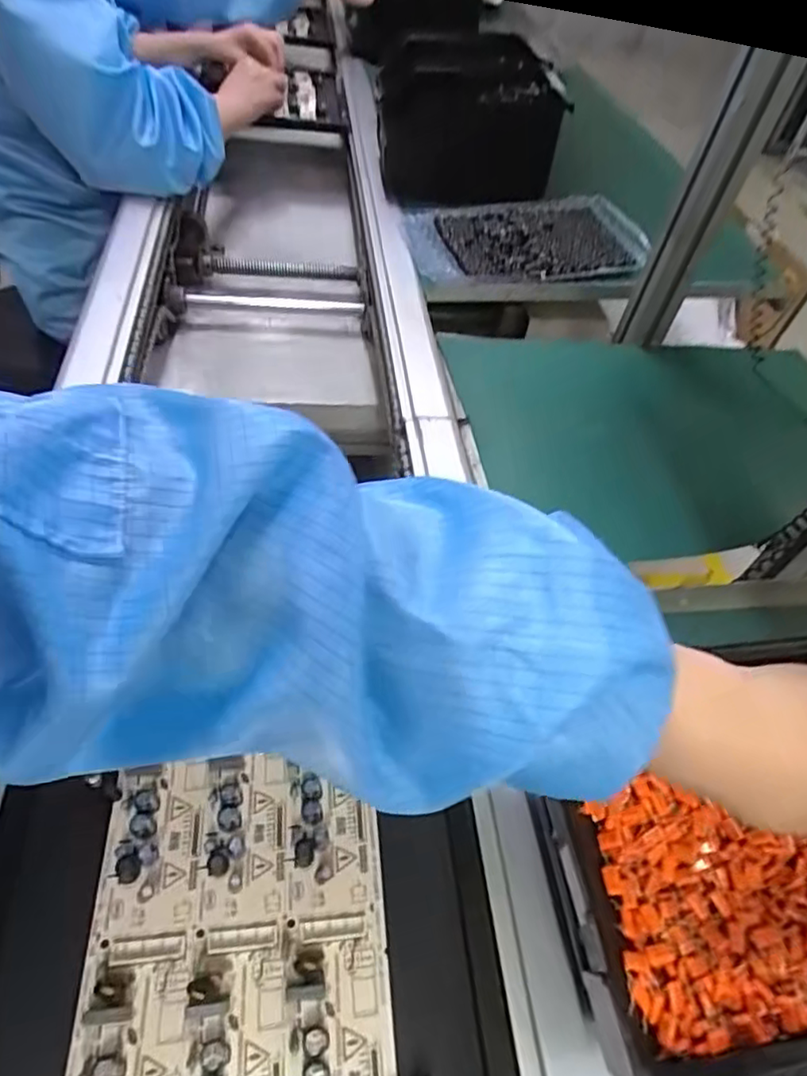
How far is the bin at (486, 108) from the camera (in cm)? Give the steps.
Edges: (376, 107), (573, 107)
Real size ≈ 23.7 cm
Size in pixels = 573 - 376 = 197 px
Focal length ≈ 610 px
Distance from the camera = focal length * real size / size in pixels = 610 * 23.7 / 197 = 73.4 cm
